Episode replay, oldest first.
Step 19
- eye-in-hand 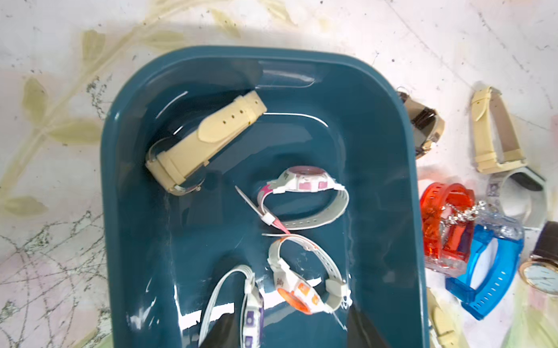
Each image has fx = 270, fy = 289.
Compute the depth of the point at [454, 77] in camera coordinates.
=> Approx. 25.4 cm
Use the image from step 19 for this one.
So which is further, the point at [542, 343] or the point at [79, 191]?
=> The point at [542, 343]
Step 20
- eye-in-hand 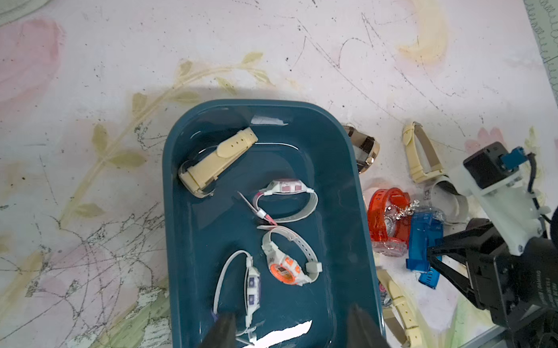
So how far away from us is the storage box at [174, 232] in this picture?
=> Approx. 18.8 cm
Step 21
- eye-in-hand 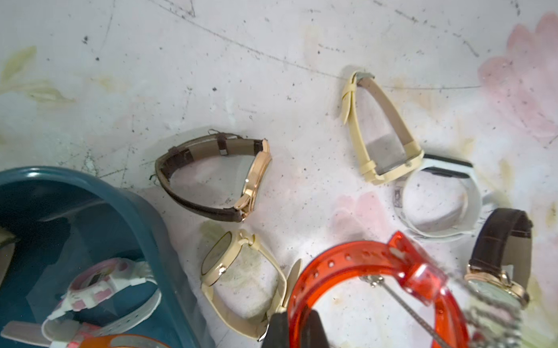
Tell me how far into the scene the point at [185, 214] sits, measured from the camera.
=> Approx. 19.3 cm
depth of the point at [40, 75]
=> Approx. 18.4 cm
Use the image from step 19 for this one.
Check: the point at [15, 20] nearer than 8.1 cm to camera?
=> No
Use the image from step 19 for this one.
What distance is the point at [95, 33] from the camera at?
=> Approx. 17.7 cm
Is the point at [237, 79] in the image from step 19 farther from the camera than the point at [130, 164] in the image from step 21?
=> No
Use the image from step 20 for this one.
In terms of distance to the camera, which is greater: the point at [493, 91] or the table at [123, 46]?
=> The point at [493, 91]
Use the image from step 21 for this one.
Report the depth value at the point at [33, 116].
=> Approx. 18.3 cm
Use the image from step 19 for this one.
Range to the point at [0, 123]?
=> Approx. 16.3 cm
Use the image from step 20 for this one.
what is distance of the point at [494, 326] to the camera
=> Approx. 34.9 cm
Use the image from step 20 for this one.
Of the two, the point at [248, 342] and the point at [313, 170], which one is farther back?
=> The point at [313, 170]
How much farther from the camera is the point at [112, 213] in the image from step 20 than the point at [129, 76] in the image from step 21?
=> 4.6 cm
